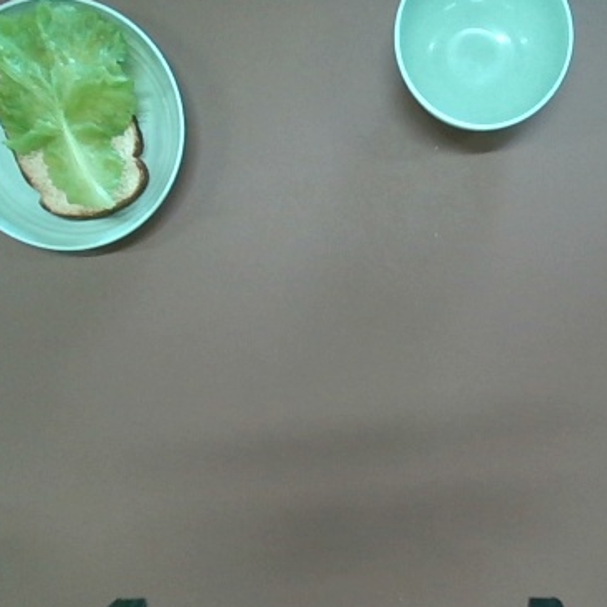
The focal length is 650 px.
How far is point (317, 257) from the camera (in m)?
0.549
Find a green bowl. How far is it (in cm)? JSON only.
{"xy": [483, 32], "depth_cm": 51.9}
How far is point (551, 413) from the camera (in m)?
0.566
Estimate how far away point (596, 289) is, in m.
0.553
